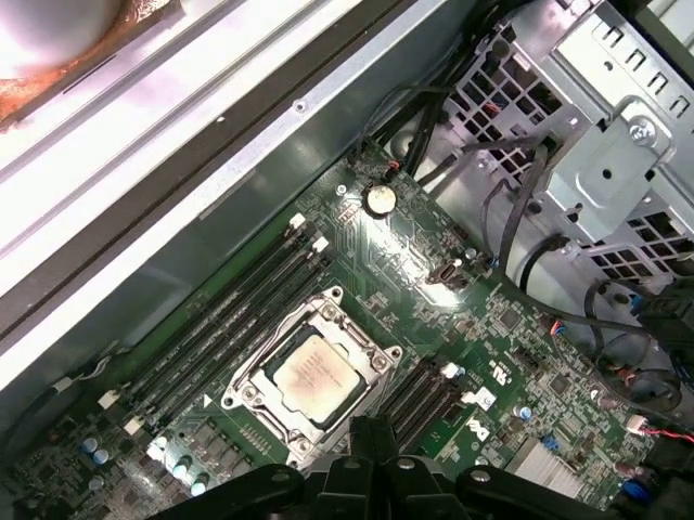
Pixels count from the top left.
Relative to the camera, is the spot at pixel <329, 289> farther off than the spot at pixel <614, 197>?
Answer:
Yep.
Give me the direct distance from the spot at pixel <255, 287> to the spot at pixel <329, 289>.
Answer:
4.8 cm.
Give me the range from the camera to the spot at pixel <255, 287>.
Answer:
27.4 cm.
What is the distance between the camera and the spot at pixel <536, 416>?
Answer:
29.8 cm.
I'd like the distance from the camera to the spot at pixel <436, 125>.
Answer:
33.4 cm.
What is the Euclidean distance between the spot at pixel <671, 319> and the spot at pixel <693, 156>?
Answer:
9.6 cm.
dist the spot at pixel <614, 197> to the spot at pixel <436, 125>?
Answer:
14.5 cm.
